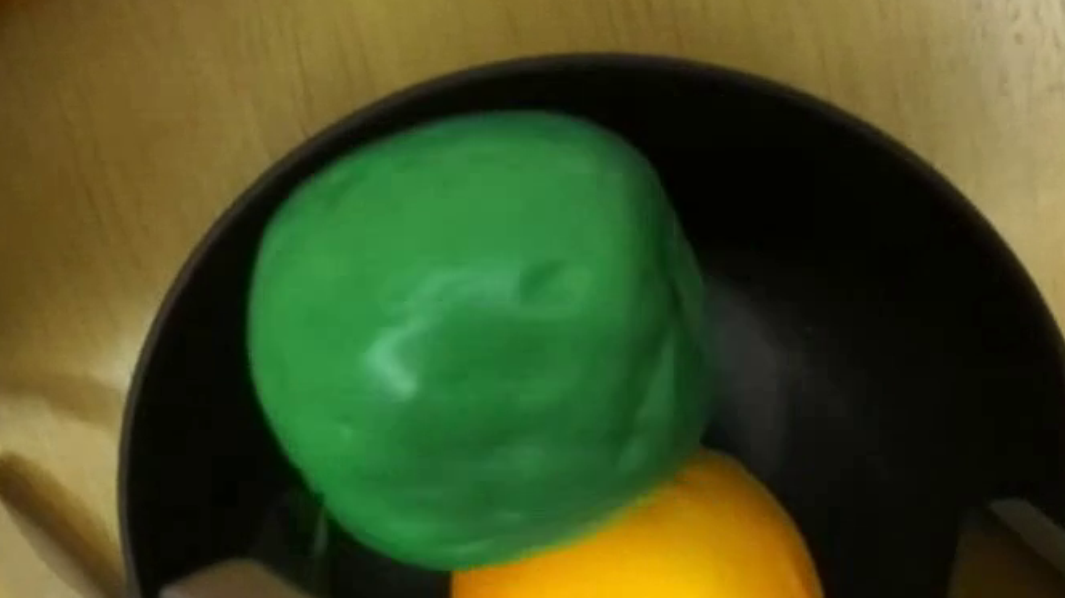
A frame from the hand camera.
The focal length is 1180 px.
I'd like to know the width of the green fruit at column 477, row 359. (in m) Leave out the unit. 0.074
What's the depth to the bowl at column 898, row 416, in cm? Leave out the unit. 24.2
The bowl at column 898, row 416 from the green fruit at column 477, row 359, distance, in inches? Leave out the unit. 4.5
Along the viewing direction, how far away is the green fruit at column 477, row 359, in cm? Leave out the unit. 17.4
